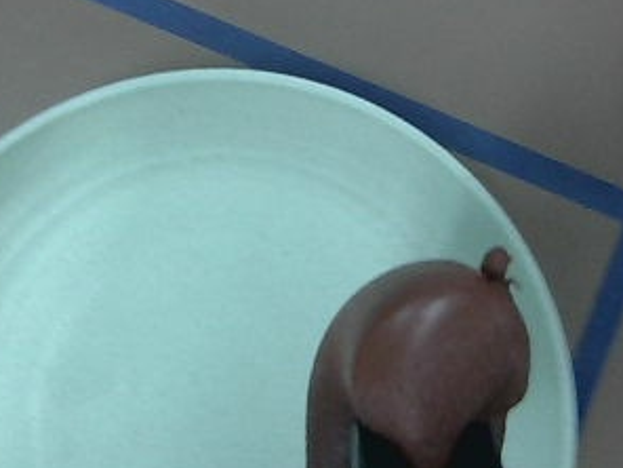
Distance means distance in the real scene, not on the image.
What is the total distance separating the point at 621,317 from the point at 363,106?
0.11 meters

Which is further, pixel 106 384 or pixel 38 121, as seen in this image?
pixel 106 384

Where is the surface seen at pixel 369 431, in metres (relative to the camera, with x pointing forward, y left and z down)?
(0.157, -0.009, 0.031)

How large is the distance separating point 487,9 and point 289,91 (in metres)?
0.07

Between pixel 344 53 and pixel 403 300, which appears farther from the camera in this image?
pixel 344 53

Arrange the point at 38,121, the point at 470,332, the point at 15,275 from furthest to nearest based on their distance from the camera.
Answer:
the point at 15,275
the point at 38,121
the point at 470,332

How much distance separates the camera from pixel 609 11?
30.0 cm

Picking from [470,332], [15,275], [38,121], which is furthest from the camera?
[15,275]

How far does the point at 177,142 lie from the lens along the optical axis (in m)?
0.29

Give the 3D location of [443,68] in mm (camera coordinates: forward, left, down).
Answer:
(300, -41, -52)

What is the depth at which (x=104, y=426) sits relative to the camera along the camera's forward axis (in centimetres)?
29.6

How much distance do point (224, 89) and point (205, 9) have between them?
3.8 centimetres

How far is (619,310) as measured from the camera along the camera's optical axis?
0.30 metres

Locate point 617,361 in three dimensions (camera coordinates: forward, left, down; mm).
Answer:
(301, -94, 39)

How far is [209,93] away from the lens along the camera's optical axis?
0.907 ft

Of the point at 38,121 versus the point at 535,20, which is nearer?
the point at 38,121

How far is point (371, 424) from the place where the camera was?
14.9 centimetres

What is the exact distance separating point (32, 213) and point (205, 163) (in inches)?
2.06

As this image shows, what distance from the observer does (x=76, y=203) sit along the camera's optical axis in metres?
0.29

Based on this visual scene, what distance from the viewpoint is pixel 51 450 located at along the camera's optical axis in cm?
29.6

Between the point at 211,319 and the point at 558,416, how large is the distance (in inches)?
4.09

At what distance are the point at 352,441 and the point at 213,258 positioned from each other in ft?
0.47

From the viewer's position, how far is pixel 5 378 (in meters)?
0.29
